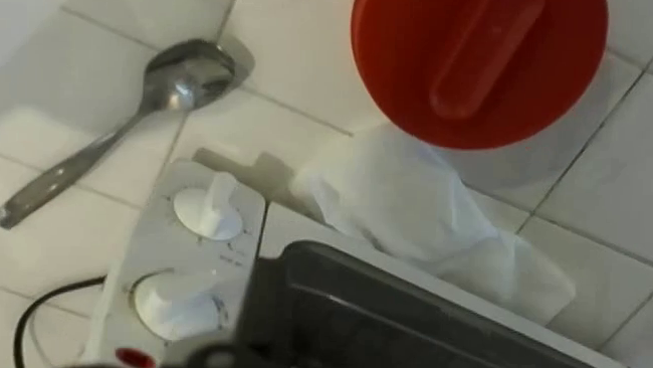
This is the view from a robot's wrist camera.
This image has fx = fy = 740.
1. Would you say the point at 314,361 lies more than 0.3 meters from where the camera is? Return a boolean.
True
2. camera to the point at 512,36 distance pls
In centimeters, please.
Close to 33.1 centimeters.
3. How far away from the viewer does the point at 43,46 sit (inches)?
Somewhere near 16.7 inches.
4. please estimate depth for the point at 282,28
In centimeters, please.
Maybe 41.1 centimeters.
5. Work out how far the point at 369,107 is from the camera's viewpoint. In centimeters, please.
It's about 43.4 centimeters away.
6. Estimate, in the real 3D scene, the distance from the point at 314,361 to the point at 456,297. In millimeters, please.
105 millimeters or so.
